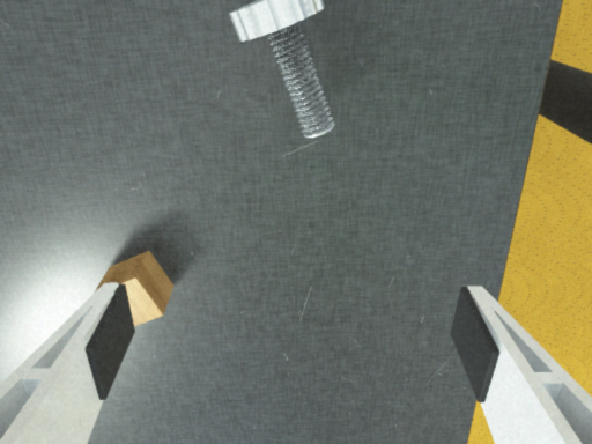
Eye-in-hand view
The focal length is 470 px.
real distance the cube at <141, 286> to point <213, 320> (meters): 0.079
distance between the bolt at <289, 54> and point <279, 409> (meters): 0.312
depth of the bolt at <289, 54> (meters): 0.252
